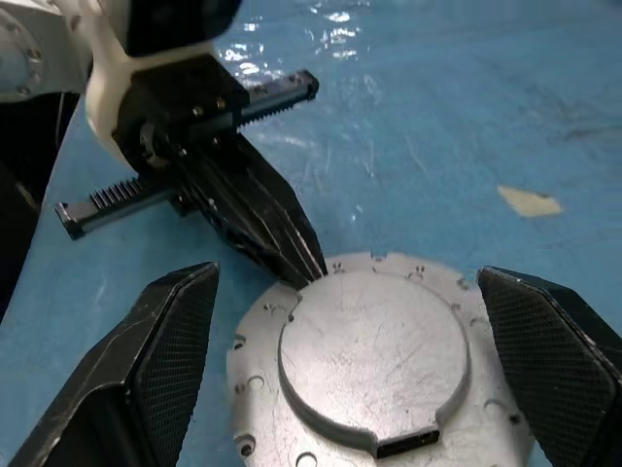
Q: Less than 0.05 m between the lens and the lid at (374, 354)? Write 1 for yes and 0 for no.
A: 0
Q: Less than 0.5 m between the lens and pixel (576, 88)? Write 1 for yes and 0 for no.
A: 1
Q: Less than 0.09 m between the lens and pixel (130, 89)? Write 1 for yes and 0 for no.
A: 0
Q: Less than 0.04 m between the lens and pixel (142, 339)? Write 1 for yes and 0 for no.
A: 0
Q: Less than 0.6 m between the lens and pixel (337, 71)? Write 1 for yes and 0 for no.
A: 1
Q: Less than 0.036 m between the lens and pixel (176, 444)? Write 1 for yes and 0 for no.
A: 0
